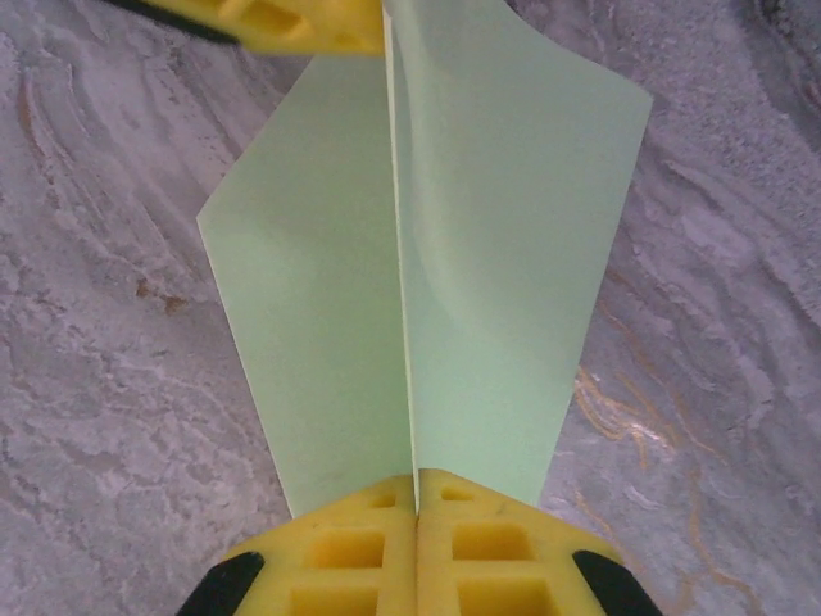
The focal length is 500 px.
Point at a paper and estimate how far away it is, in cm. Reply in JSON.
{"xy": [497, 157], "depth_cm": 14.1}
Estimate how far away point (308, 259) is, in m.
0.120
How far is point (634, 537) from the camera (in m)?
0.110
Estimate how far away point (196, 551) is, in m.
0.095
